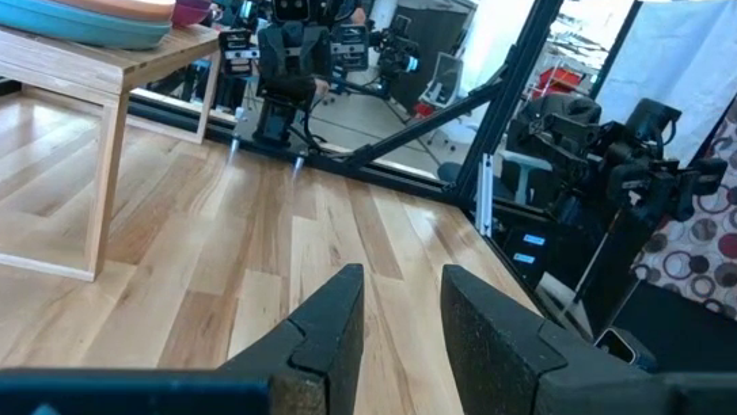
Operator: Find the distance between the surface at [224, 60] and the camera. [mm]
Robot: 561 mm
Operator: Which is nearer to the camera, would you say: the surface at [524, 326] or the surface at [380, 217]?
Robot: the surface at [524, 326]
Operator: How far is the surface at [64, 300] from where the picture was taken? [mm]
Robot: 314 mm
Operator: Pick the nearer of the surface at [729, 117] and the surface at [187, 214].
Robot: the surface at [187, 214]
